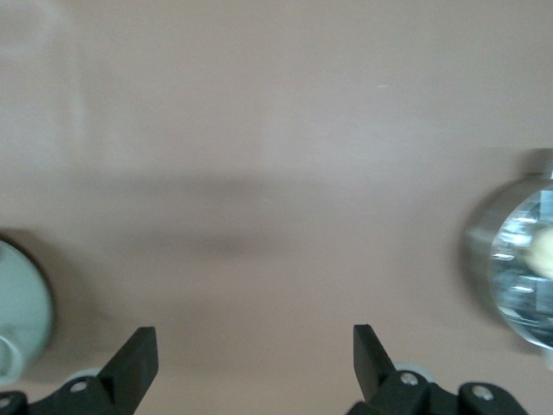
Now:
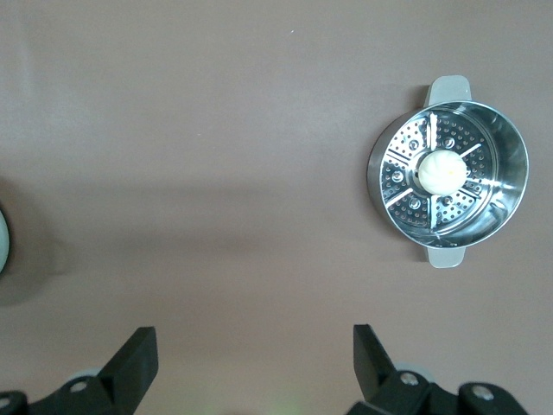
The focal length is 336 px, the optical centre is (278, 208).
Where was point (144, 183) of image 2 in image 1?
[202, 253]
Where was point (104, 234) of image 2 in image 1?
[155, 308]
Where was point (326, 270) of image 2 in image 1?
[409, 356]
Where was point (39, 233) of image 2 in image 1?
[82, 304]
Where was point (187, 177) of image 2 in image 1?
[251, 248]
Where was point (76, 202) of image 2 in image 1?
[125, 272]
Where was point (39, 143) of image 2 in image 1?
[87, 207]
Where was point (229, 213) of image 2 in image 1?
[298, 290]
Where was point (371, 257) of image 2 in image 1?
[463, 343]
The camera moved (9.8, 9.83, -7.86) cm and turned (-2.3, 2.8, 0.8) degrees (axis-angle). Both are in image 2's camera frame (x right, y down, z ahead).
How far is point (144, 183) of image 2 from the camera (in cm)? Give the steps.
In image 1: (202, 253)
Lens distortion: small
Without the rotation = (202, 253) rotated by (2.3, -2.8, -0.8) degrees = (185, 241)
Disparity in y = 241 − 183 = 58 px
Pixels from centre = 241 − 208 = 33 px
Depth = (focal length × move down − pixels from centre × move ahead) ÷ disparity = (336 × 9.83 − 33 × (-7.86)) ÷ 58 = (3302.88 − (-259.38)) ÷ 58 = 3562.26 ÷ 58 = 61.4 cm
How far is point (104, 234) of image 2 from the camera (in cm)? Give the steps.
In image 1: (155, 308)
Lens distortion: small
Without the rotation = (155, 308) rotated by (2.3, -2.8, -0.8) degrees = (139, 297)
Disparity in y = 297 − 234 = 63 px
Pixels from centre = 297 − 208 = 89 px
Depth = (focal length × move down − pixels from centre × move ahead) ÷ disparity = (336 × 9.83 − 89 × (-7.86)) ÷ 63 = (3302.88 − (-699.54)) ÷ 63 = 4002.42 ÷ 63 = 63.5 cm
